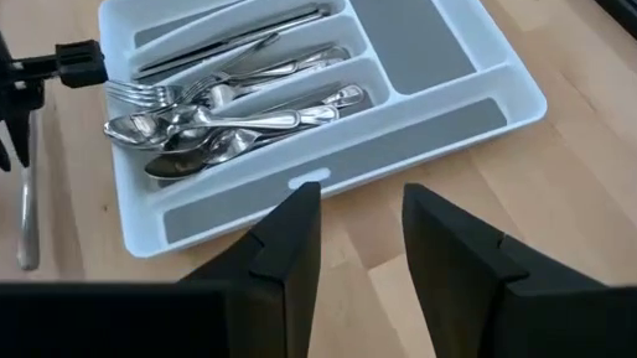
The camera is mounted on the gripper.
Seen from the wrist camera, the silverware handle at (29, 223) is offset from the fingertips by 30.5 centimetres to the left.
In this image, the depth of the silverware handle at (29, 223) is roughly 39.4 centimetres.
The up/down offset of the silverware handle at (29, 223) from the tool axis, in the gripper frame, is 16.5 centimetres down.
